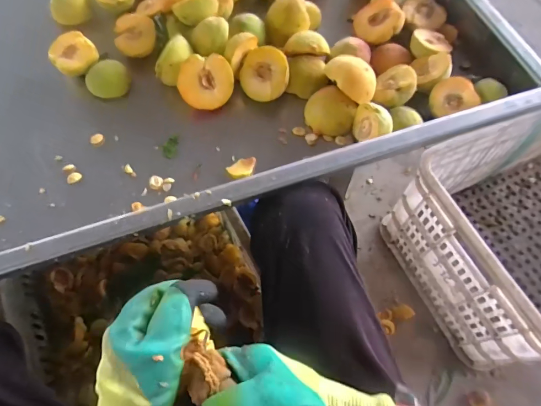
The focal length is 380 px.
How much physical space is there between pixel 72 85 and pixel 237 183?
0.32 metres

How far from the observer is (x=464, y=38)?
1.758ft

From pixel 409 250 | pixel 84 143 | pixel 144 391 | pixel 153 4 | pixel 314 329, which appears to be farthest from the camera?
pixel 409 250

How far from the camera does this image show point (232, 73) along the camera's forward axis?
47.8cm

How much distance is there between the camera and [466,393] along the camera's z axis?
28.44 inches

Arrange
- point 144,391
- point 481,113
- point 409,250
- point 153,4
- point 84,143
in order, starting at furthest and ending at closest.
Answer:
point 409,250 → point 153,4 → point 84,143 → point 481,113 → point 144,391

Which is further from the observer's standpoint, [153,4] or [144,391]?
[153,4]

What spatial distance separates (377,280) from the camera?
0.81 m

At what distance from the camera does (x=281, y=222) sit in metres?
0.39

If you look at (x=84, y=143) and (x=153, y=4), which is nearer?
(x=84, y=143)

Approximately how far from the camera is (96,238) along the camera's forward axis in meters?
0.36

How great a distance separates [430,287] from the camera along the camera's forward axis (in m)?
0.77

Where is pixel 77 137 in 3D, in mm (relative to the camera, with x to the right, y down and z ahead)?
(-251, -86, 481)

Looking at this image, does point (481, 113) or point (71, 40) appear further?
point (71, 40)

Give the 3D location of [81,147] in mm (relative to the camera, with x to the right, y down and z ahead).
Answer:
(-242, -72, 473)

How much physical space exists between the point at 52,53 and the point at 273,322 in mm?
457

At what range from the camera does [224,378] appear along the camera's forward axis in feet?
0.90

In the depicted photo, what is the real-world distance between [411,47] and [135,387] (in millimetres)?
514

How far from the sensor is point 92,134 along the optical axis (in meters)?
0.48

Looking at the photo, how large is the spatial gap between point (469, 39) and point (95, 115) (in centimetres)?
52.4

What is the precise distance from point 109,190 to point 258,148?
0.19 meters

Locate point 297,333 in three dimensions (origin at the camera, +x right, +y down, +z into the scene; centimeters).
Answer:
(2.7, 13.0, 37.4)

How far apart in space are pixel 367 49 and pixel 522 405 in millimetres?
702
